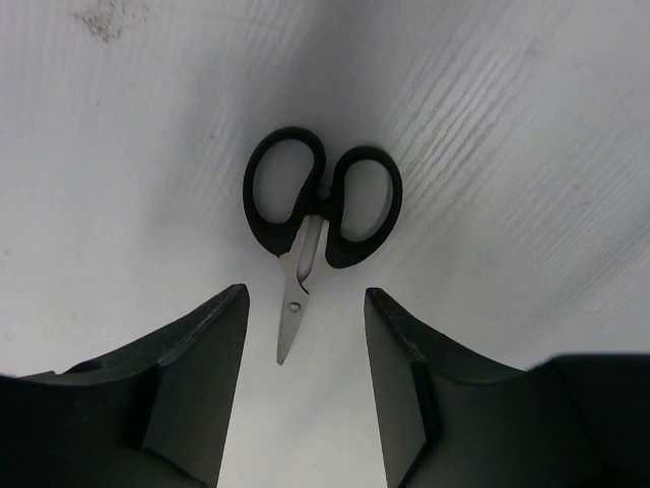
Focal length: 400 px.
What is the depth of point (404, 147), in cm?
14.1
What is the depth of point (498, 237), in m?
0.158
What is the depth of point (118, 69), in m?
0.131
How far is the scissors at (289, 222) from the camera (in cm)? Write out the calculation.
Physical size ~ 5.2 cm
Opposite edges: (243, 184), (344, 268)
Size in pixels = sqrt((344 - 243)**2 + (268 - 184)**2) = 131 px
Distance from the camera = focal length * physical size / size in pixels = 400 * 5.2 / 131 = 15.9 cm
